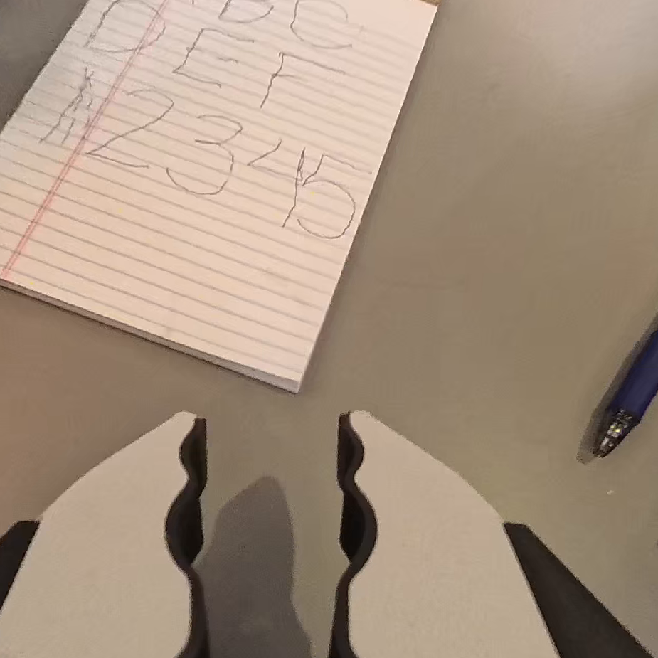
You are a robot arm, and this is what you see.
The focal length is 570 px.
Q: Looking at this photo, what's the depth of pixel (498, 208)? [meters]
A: 0.241 m
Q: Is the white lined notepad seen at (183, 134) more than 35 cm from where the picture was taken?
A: no
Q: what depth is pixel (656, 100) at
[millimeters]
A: 286 mm
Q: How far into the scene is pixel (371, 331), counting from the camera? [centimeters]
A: 20.3 cm
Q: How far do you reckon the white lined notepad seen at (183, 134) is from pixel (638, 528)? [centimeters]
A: 20.9 cm
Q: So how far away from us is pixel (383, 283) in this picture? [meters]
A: 0.214 m
